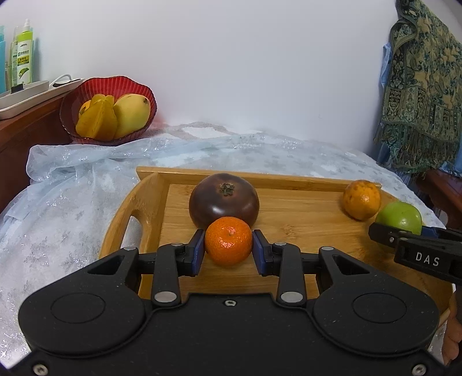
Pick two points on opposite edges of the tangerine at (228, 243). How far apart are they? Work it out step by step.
True size ≈ 3.4 cm
Endpoints: (228, 216), (228, 266)
Apparent size = 266 − 216 = 50 px
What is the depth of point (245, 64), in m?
0.503
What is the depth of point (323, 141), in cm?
64.3
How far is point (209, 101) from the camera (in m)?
0.549
